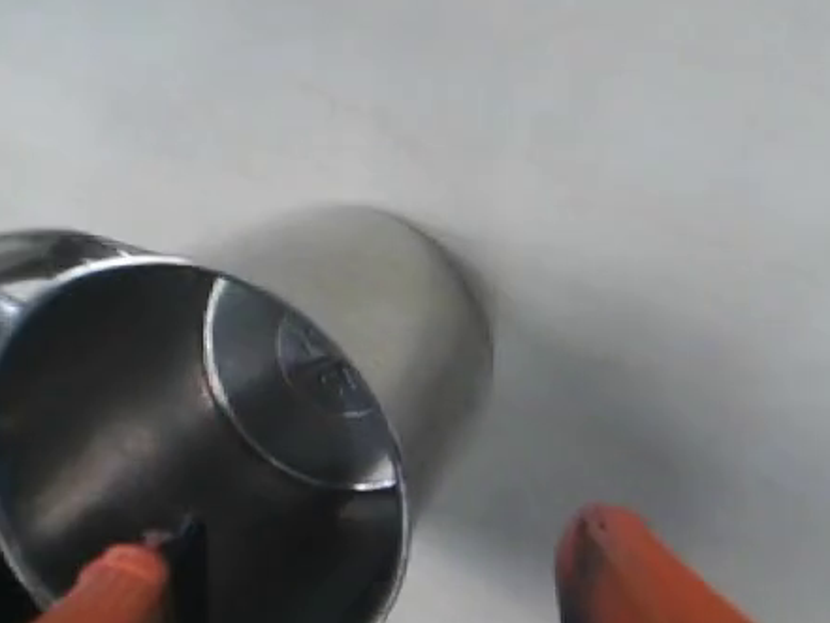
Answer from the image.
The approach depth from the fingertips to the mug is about 120 mm.
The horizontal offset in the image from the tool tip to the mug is 31 mm to the left.
